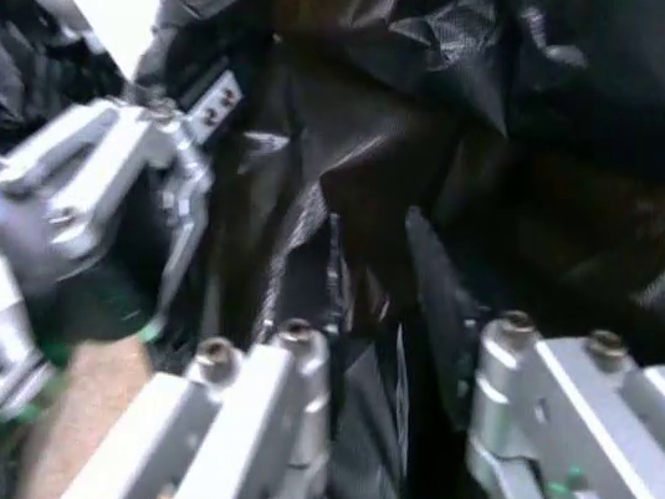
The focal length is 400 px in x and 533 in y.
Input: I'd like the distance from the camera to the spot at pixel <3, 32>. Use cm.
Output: Approximately 83.0 cm
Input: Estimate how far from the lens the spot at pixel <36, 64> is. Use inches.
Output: Approximately 33.5 in
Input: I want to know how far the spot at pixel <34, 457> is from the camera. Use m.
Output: Approximately 0.618 m
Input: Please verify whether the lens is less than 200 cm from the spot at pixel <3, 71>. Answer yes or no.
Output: Yes
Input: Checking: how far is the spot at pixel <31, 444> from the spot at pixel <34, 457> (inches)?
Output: Approximately 0.9 in
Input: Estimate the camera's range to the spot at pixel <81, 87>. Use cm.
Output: Approximately 92.4 cm
